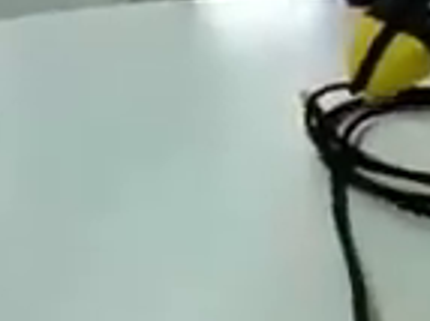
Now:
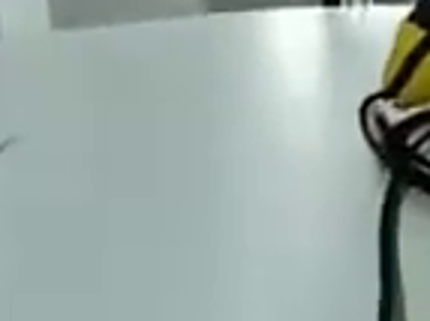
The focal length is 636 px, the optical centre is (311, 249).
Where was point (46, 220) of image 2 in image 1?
out of view
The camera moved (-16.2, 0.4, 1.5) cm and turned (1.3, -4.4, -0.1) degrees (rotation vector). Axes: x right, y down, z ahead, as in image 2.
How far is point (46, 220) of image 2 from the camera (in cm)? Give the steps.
Match in image 1: out of view, so can't triangulate
Estimated depth ≈ 29.8 cm
